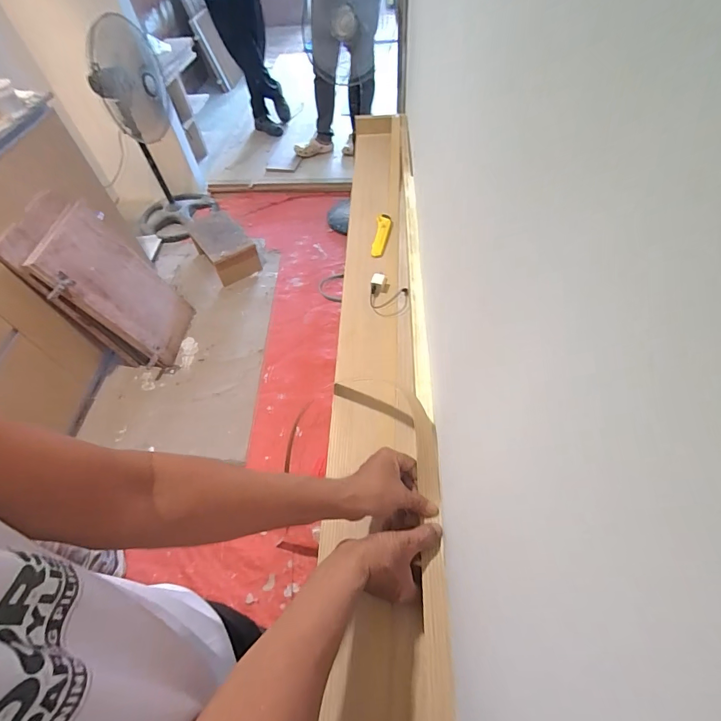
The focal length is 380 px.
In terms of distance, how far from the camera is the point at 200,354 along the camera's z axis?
1.826 m

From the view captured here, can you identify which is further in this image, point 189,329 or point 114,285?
point 189,329

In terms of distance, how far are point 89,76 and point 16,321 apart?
4.134ft

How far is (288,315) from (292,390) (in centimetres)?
47.5

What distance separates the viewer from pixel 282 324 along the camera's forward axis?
1941mm

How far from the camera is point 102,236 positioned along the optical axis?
1.553 metres

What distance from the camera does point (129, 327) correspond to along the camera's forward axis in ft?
5.171

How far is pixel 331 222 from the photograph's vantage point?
2346 mm

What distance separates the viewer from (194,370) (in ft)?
5.732

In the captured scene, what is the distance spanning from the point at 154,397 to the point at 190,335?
0.375 meters

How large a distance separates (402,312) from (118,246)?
1440 mm

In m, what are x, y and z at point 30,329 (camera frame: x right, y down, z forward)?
(-1.123, -0.105, 1.306)

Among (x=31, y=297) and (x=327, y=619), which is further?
(x=31, y=297)

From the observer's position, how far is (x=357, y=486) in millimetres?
464

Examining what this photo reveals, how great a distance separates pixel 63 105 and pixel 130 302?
1.109 meters

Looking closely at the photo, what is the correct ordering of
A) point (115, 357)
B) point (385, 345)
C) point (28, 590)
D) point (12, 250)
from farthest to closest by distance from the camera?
point (115, 357) → point (12, 250) → point (385, 345) → point (28, 590)

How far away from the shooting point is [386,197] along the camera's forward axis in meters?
1.265

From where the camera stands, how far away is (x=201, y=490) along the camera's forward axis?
1.194ft

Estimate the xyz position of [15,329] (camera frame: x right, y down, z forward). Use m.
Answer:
(-1.146, -0.103, 1.274)

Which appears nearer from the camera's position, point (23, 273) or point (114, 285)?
point (23, 273)

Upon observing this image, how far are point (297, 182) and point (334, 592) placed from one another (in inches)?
102.81

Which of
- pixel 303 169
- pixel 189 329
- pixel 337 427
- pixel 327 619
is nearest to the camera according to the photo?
pixel 327 619

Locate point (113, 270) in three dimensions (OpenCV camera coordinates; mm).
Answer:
(-1007, -366, 1565)
